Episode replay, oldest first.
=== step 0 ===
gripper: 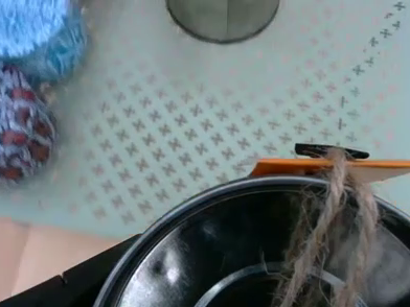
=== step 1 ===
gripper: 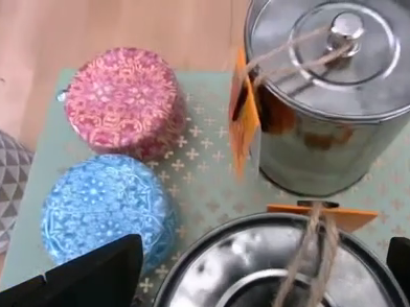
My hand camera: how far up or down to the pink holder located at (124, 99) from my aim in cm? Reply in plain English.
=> 4.0 cm up relative to the gripper axis.
